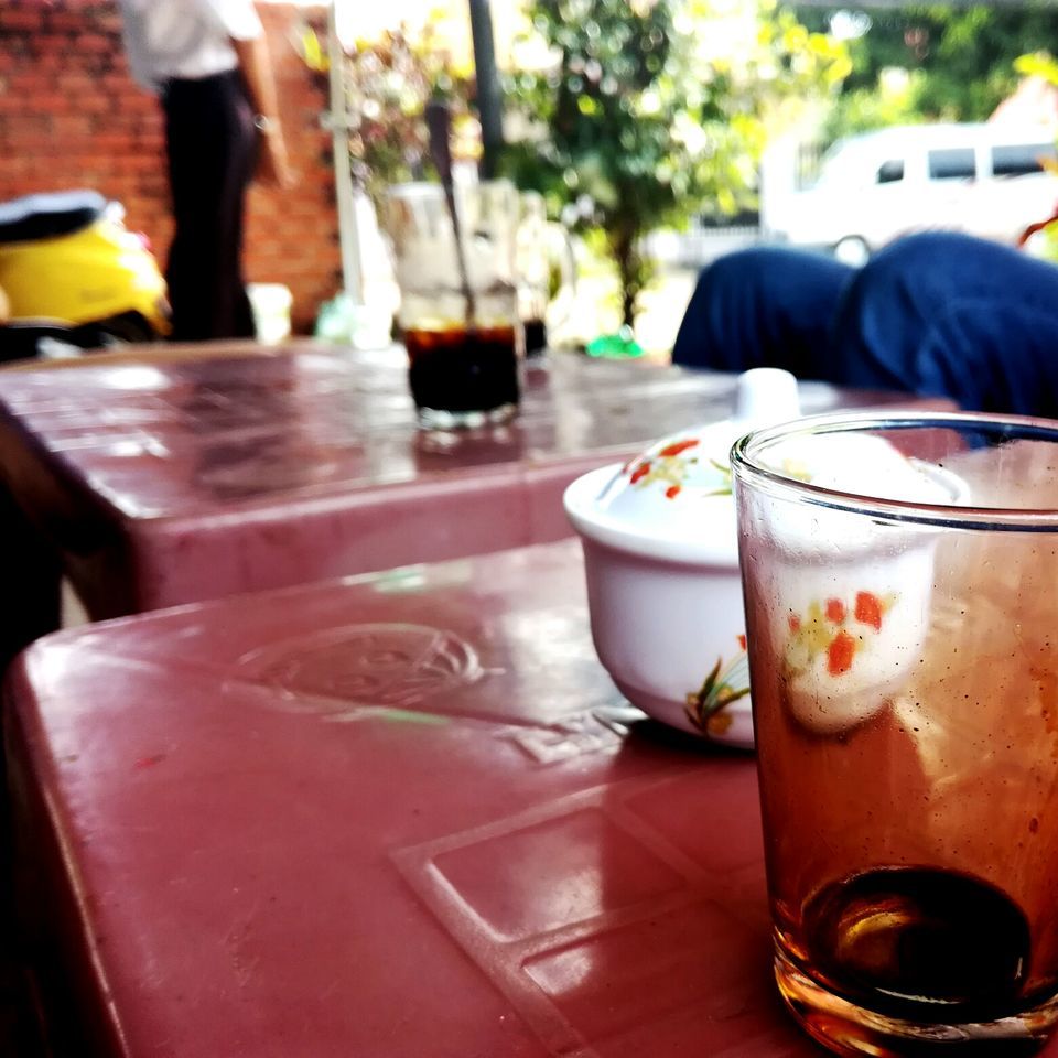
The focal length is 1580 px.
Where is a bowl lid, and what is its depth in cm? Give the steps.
Location: (701, 478)
Edge pixels: (565, 509), (952, 476)
Apparent span = sqrt((952 - 565)^2 + (509 - 476)^2) = 388 px
Actual span: about 10.3 cm
Distance from the camera = focal length * actual span / apparent span = 1580 * 10.3 / 388 = 41.9 cm
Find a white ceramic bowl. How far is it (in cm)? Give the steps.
Location: (699, 558)
Edge pixels: (600, 656), (880, 439)
Apparent span = sqrt((880 - 600)^2 + (656 - 439)^2) = 354 px
Actual span: about 9.3 cm
Distance from the camera = focal length * actual span / apparent span = 1580 * 9.3 / 354 = 41.5 cm
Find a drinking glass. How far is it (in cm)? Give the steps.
Location: (454, 308)
Edge pixels: (457, 184), (468, 423)
Apparent span = sqrt((468 - 457)^2 + (423 - 184)^2) = 239 px
Actual span: about 11.8 cm
Distance from the camera = focal length * actual span / apparent span = 1580 * 11.8 / 239 = 78.0 cm
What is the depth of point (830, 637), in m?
0.341
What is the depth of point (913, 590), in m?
0.333
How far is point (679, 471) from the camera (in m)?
0.427
